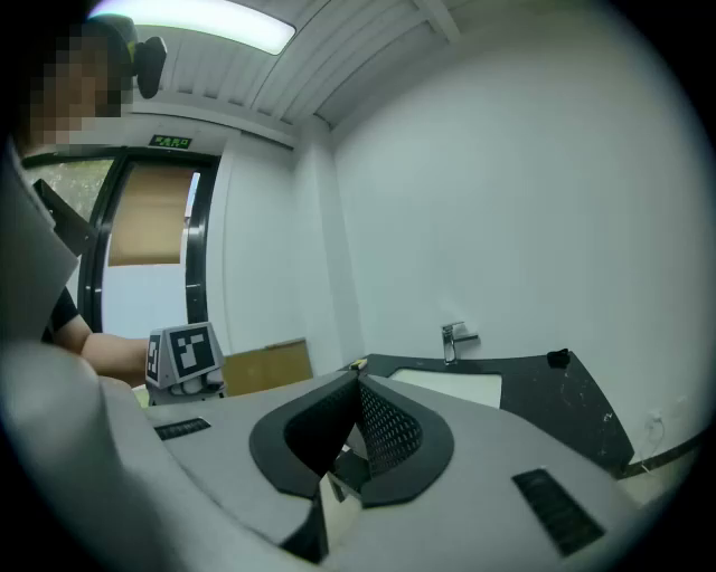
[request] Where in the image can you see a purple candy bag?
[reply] No purple candy bag in view, so I can't say.
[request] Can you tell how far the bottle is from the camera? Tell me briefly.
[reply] The camera can't see the bottle from here.
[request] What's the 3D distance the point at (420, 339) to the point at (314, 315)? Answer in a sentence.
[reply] The direct distance between the point at (420, 339) and the point at (314, 315) works out to 0.701 m.
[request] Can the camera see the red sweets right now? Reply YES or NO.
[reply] NO
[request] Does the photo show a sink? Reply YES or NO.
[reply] YES
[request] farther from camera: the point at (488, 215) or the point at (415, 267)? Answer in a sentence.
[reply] Of the two, the point at (488, 215) and the point at (415, 267), the farther is the point at (415, 267).
